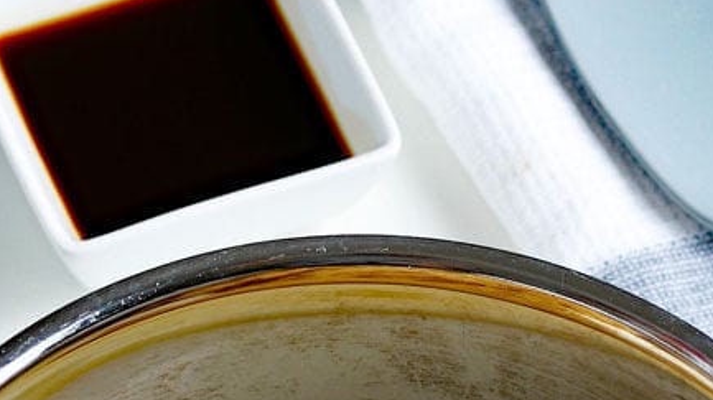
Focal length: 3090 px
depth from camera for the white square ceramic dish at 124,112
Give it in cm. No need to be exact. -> Roughly 65 cm
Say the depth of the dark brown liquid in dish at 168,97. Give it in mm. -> Roughly 651 mm
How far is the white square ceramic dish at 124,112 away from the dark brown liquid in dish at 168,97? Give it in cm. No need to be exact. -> Roughly 1 cm
